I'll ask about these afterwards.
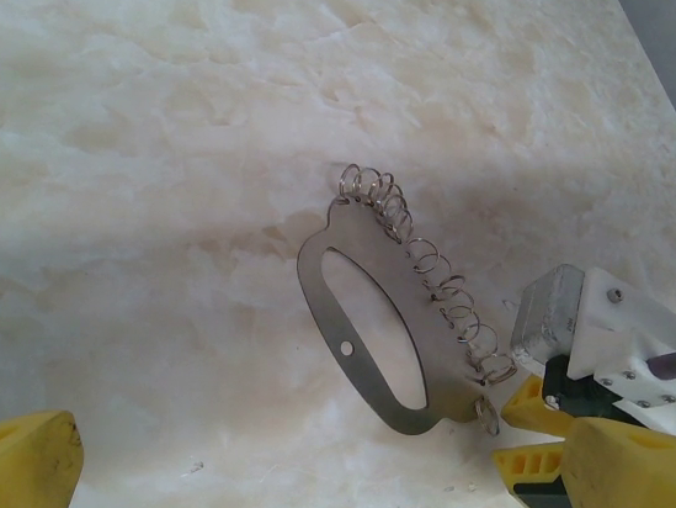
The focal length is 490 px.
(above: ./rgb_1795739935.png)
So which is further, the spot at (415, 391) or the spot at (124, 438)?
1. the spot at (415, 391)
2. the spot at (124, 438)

1

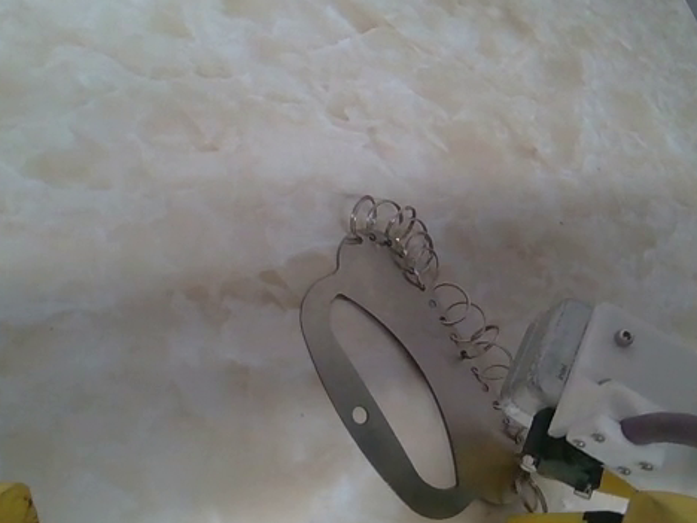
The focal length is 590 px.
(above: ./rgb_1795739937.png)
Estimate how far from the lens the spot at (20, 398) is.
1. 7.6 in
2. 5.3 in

1

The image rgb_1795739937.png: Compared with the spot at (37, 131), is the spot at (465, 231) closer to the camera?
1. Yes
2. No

2

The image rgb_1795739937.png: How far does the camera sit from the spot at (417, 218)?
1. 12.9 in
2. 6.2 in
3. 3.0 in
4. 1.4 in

1

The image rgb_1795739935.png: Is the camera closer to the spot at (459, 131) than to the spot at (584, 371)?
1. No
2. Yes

1

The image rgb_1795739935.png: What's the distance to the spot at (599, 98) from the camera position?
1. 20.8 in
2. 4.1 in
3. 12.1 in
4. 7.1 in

1

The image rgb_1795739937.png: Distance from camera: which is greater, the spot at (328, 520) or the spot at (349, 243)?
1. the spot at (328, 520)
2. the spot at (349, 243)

2

